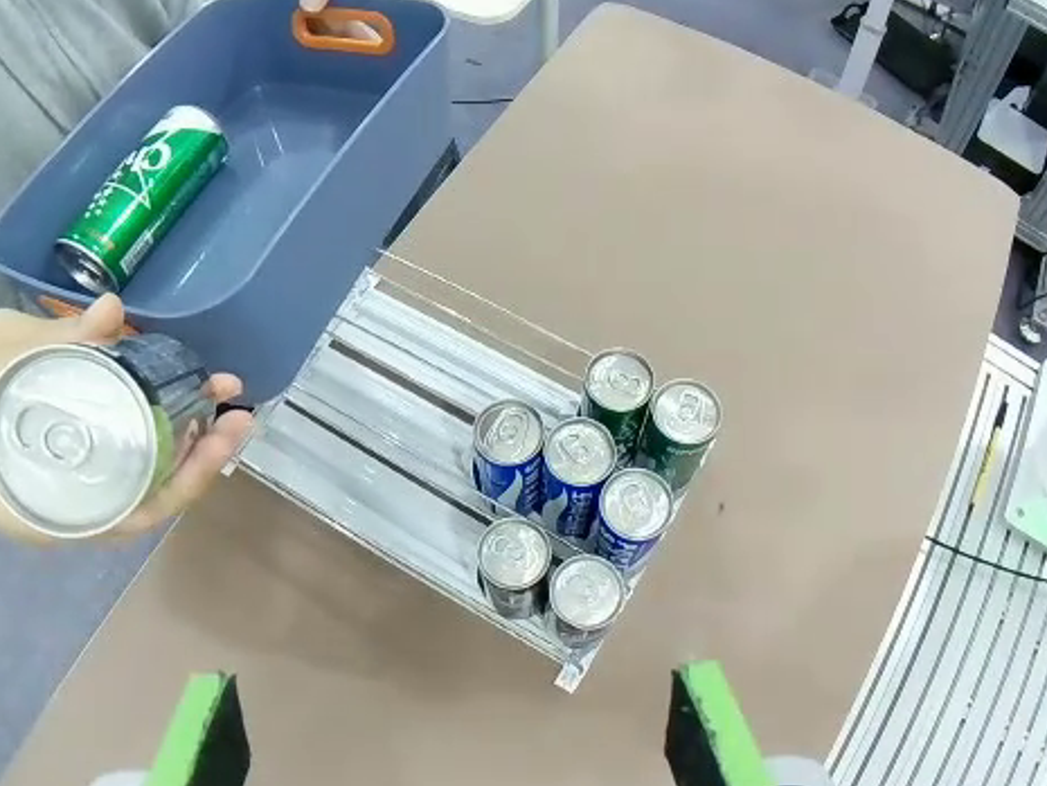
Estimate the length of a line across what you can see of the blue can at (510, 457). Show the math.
Physical size ≈ 4.7 cm
Endpoints: (473, 457), (541, 457)
Apparent size = 541 - 473 = 68 px
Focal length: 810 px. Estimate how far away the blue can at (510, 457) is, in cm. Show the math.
Depth = focal length * physical size / apparent size = 810 * 4.7 / 68 = 56.0 cm
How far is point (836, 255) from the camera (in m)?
0.777
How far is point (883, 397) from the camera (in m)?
0.712
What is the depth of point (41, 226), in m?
0.472
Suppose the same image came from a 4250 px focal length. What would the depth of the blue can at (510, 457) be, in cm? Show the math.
Depth = focal length * physical size / apparent size = 4250 * 4.7 / 68 = 293.8 cm
